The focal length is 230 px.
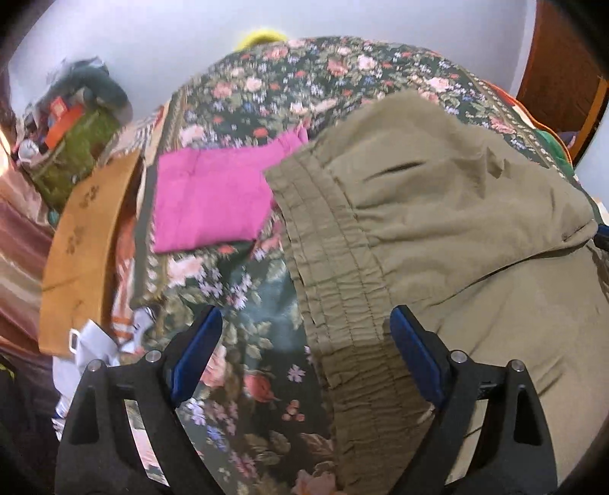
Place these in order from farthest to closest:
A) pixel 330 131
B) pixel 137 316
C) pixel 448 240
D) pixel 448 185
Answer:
pixel 137 316 → pixel 330 131 → pixel 448 185 → pixel 448 240

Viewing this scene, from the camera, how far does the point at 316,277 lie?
0.147m

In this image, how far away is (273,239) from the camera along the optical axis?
0.648 ft

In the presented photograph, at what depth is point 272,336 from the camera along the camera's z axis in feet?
0.491

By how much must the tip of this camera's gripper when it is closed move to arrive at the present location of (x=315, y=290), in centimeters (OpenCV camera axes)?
(0.6, -0.6, 1.4)

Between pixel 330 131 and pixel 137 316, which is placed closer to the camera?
pixel 330 131

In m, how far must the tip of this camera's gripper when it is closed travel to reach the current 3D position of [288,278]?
0.038

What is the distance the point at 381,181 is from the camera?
0.551 ft

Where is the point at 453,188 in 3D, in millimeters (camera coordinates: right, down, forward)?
(123, -47, 164)

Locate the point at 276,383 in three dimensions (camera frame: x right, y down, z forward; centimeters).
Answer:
(-1.9, 8.8, 13.0)

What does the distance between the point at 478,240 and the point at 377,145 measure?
11.7 cm

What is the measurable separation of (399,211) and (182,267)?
244mm

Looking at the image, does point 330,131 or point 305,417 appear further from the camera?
point 330,131

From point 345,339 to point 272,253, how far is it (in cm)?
8.7

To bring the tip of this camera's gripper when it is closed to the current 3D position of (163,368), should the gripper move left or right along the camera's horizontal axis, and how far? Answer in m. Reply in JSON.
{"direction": "left", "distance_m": 0.048}

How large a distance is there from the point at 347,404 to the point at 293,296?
82 mm

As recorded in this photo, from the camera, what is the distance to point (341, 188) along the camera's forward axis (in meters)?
0.174

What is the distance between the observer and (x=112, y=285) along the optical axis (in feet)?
1.037

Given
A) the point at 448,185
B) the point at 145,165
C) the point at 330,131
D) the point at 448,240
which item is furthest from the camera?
the point at 145,165

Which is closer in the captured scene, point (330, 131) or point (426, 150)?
point (426, 150)

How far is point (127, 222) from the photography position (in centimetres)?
38.9

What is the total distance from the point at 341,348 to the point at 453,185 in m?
0.159

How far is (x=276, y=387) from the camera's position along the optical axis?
0.129 m

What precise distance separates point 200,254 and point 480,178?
1.054 feet

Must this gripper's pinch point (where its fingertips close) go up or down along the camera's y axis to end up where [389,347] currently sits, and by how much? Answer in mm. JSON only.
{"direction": "down", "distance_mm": 21}

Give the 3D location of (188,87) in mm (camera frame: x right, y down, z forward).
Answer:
(-290, -392, 430)

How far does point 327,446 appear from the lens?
9.8 cm
